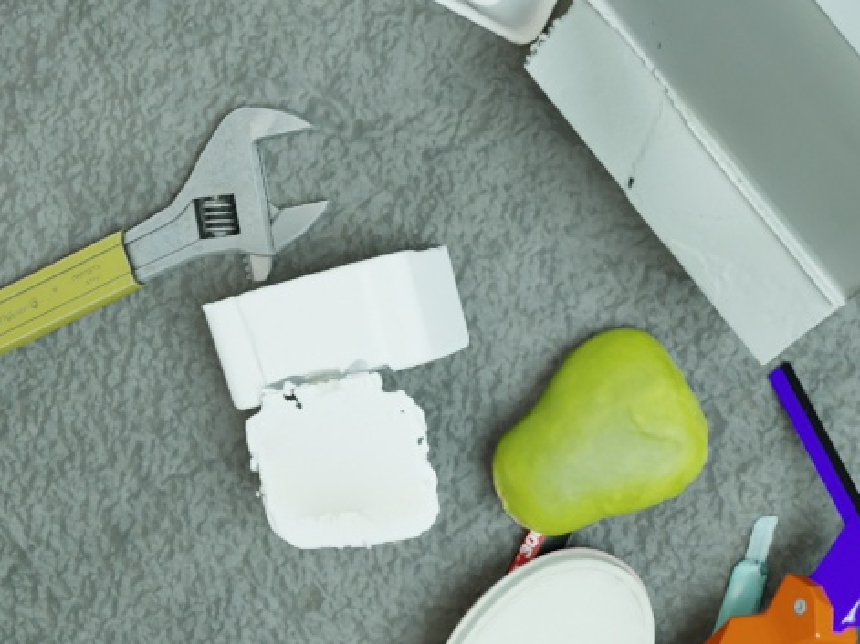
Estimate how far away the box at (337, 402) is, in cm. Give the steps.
Edge pixels: (322, 270), (394, 543)
Actual size ≈ 13.6 cm
Size in the image = √((394 − 322)² + (543 − 270)²) = 282 px
Focal length ≈ 1680 px
Distance from the camera = focal length × actual size ÷ size in the image = 1680 × 13.6 ÷ 282 = 81.0 cm
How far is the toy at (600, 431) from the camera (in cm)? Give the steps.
Edge pixels: (497, 496), (690, 384)
Actual size ≈ 10.9 cm
Size in the image = √((690 − 497)² + (496 − 384)²) = 223 px
Distance from the camera = focal length × actual size ÷ size in the image = 1680 × 10.9 ÷ 223 = 82.1 cm
